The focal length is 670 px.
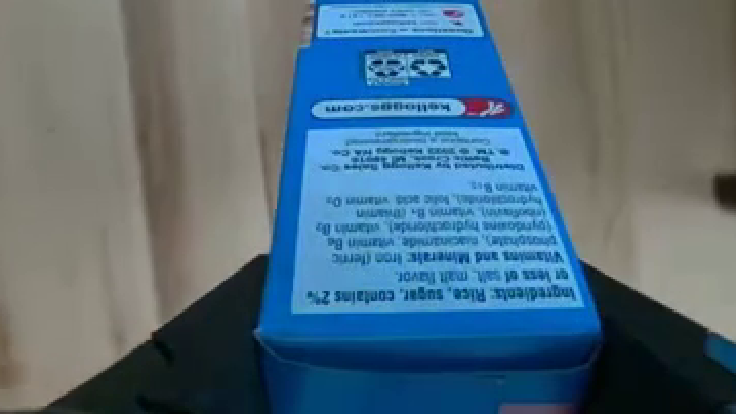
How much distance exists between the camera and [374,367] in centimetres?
7.9

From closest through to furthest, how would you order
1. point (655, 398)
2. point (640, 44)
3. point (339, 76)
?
point (655, 398) → point (339, 76) → point (640, 44)

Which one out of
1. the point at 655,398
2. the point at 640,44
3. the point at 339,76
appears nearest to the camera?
the point at 655,398

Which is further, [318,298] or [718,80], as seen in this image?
[718,80]

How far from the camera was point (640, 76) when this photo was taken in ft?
0.764

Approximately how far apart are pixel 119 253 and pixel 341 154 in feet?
0.539

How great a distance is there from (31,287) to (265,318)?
20.1 cm

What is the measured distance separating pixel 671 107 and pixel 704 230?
4.7 centimetres

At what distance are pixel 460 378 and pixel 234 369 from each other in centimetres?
2.7

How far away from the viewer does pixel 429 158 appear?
10.5 centimetres

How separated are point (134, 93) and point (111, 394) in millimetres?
189

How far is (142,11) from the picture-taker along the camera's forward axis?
227 mm

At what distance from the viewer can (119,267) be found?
0.244 metres

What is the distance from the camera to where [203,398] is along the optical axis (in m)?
0.063

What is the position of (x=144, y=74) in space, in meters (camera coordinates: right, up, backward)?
(-0.079, 0.047, -0.231)

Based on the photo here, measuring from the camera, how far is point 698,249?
9.63 inches

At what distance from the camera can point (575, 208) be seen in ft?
0.792

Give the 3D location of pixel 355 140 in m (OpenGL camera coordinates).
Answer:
(-0.002, 0.011, -0.109)

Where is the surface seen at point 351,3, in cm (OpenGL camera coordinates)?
(-0.4, 4.7, -15.2)

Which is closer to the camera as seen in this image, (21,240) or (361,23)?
(361,23)

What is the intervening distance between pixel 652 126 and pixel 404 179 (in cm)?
16.7

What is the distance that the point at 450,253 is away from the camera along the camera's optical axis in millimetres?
88

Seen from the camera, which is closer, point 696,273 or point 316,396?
point 316,396
